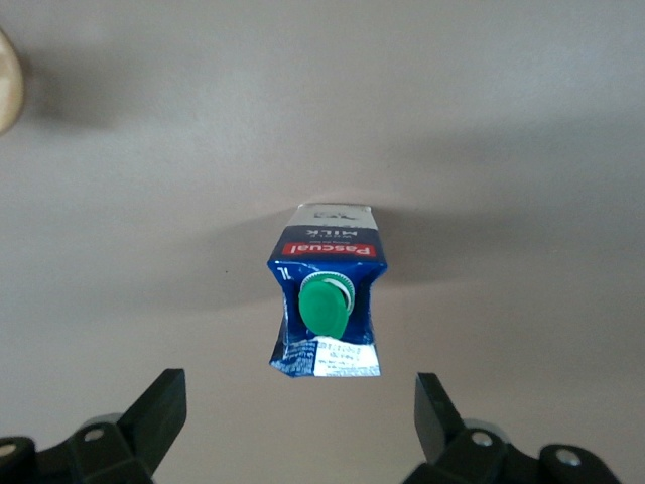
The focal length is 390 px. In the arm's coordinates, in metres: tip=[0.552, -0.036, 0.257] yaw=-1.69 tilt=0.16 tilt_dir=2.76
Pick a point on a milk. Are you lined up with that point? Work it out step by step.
Milk: pixel (327, 308)
Going straight down, the gripper lands at: (311, 330)
Error right in the picture ≈ 0.010 m
Error up in the picture ≈ 0.018 m
Picture right, in the arm's axes = (cos(yaw), sin(yaw)) = (cos(-1.69), sin(-1.69)) = (-0.119, -0.993)
Picture up, in the arm's axes = (-sin(yaw), cos(yaw)) = (0.993, -0.119)
Move = error right * picture right + error up * picture up = 0.010 * (-0.119, -0.993) + 0.018 * (0.993, -0.119) = (0.017, -0.012) m
New position = tip + move = (0.552, -0.036) + (0.017, -0.012) = (0.569, -0.048) m
Length of the move = sqrt(0.017^2 + (-0.012)^2) = 0.021 m
Lined up (within 0.02 m)? 0.021 >= 0.02, so no
